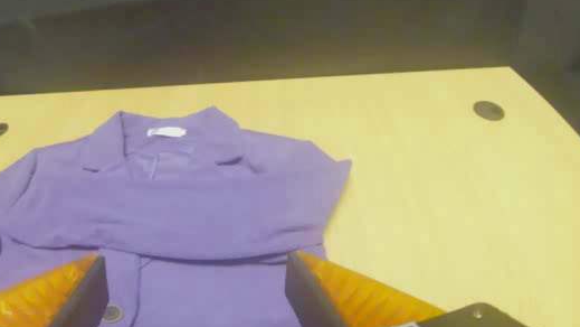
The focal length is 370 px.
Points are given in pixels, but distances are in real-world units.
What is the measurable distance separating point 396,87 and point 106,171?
0.46 meters

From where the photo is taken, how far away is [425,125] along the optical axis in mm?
483

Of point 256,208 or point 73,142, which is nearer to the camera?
point 256,208

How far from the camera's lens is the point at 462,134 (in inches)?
18.18

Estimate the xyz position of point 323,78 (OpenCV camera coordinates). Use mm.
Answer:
(61, -160, 599)

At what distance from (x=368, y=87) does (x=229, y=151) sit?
0.27 m

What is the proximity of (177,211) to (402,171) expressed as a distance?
26.0 centimetres

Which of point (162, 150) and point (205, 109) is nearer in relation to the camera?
point (162, 150)

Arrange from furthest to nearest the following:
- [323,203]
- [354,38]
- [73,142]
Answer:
[354,38]
[73,142]
[323,203]

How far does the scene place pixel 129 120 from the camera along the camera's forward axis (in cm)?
50.3

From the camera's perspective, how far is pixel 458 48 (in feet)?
1.88

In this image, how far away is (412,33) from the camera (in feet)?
1.79

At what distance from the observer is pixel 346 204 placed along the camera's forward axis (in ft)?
1.27

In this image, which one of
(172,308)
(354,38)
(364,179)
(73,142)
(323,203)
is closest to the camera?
(172,308)

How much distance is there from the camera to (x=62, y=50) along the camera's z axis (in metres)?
0.55

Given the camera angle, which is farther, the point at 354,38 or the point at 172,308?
the point at 354,38

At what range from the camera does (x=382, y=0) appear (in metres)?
0.50

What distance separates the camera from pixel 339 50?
566 millimetres

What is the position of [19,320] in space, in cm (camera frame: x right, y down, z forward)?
(-7.7, 6.2, 7.9)

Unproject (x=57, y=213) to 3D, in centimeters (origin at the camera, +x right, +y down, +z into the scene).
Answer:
(-26.6, 7.9, 35.8)

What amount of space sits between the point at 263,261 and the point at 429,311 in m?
0.23

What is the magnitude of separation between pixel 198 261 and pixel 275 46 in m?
0.41

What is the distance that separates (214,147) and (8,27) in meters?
0.55
